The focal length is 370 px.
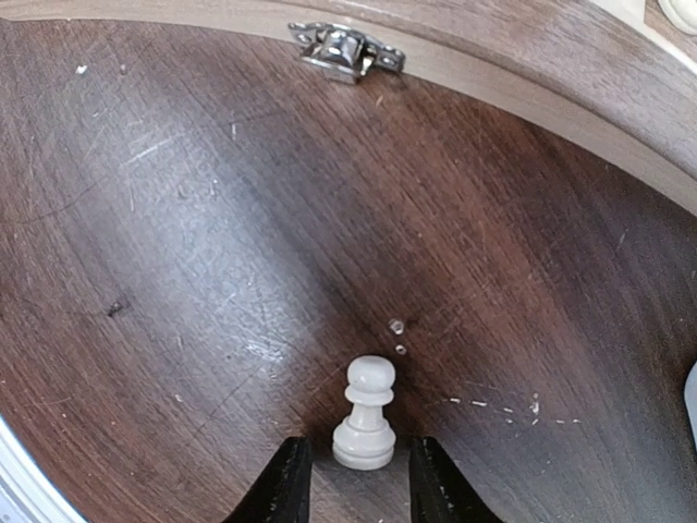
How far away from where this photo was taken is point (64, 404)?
0.104 metres

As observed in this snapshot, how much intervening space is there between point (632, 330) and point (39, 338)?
0.198 m

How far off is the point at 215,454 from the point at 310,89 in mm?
110

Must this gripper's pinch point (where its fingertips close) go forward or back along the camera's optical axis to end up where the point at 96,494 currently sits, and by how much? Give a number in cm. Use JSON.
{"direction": "forward", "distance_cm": 2.0}

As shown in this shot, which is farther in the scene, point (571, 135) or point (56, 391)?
point (56, 391)

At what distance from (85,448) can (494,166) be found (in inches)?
6.80

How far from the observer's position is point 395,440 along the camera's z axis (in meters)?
0.096

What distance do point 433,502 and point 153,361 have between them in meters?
0.086

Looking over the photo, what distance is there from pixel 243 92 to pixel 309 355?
0.068 metres

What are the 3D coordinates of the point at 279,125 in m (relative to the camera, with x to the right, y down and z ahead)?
(-0.018, -0.031, 0.083)

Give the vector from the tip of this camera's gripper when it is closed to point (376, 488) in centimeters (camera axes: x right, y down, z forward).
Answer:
(0.5, 1.7, 0.7)

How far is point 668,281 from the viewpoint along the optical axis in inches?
3.26

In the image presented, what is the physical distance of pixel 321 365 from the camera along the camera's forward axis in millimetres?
93

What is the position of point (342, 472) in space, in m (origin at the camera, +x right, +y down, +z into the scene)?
(-0.003, 0.064, 0.099)

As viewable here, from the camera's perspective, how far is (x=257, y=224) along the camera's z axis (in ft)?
0.287

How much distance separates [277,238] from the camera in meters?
0.088

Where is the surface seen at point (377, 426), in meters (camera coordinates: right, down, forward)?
(0.006, 0.044, 0.089)

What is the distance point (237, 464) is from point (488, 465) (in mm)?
78

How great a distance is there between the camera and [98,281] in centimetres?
9.3

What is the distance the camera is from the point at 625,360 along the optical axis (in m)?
0.088

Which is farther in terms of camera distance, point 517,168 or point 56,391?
point 56,391

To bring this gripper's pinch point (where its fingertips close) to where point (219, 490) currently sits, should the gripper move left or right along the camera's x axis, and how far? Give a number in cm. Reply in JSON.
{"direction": "left", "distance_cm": 4.8}

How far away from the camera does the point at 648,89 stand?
0.053 m

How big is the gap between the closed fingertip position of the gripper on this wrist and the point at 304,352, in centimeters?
3.4
